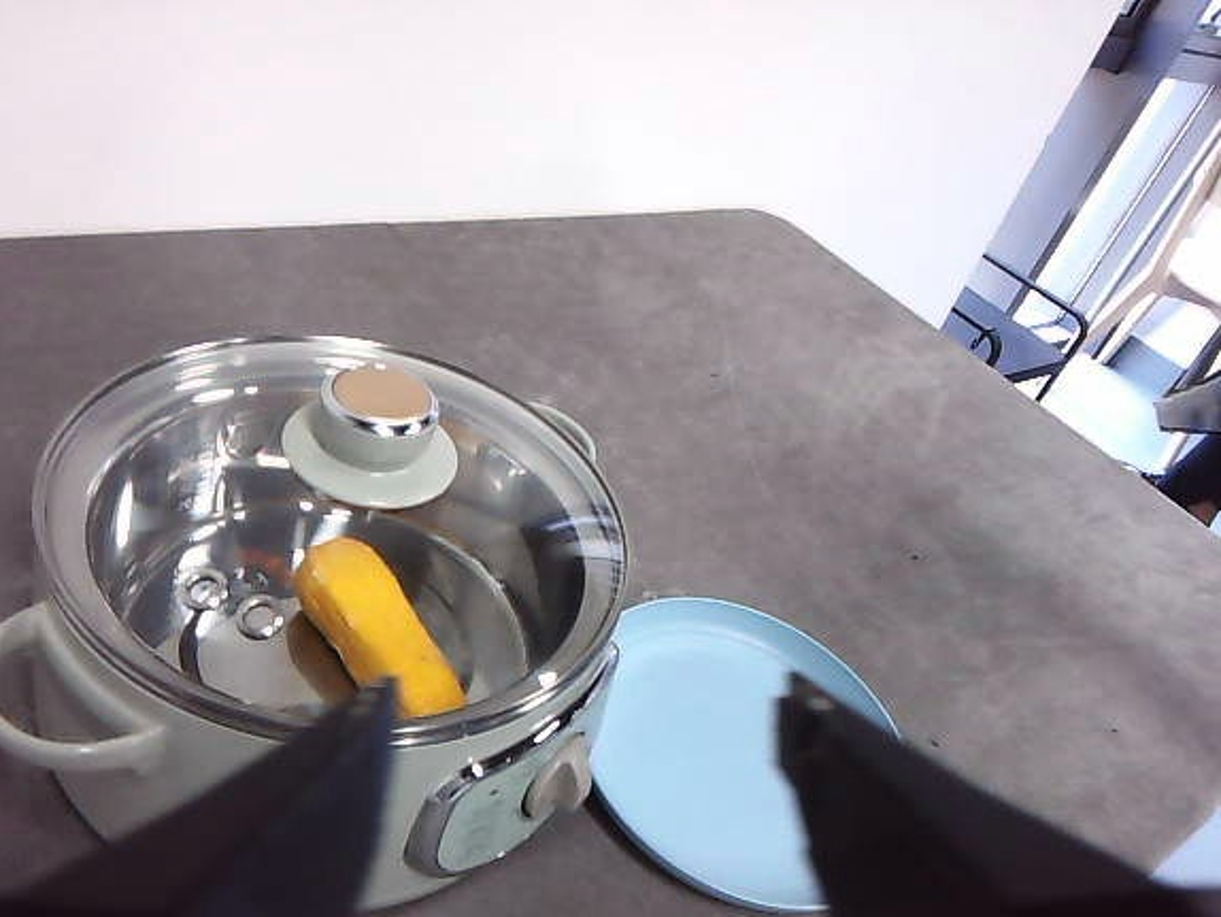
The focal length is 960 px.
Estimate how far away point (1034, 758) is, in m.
0.605
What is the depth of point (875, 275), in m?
1.497
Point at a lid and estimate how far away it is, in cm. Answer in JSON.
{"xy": [222, 458], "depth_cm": 45.3}
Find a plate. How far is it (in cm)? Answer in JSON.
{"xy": [690, 777], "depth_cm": 50.8}
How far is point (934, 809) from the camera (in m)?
0.092
